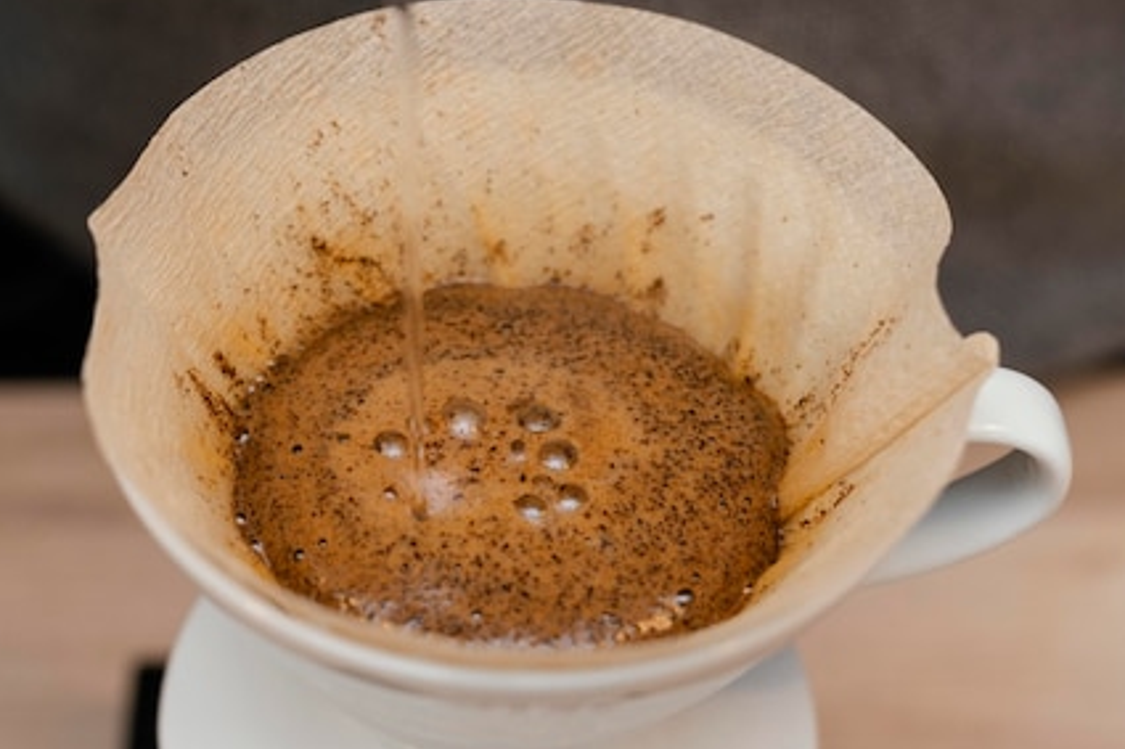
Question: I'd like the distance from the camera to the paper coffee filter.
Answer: 16.8 inches

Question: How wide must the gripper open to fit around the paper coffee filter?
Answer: 4.6 inches

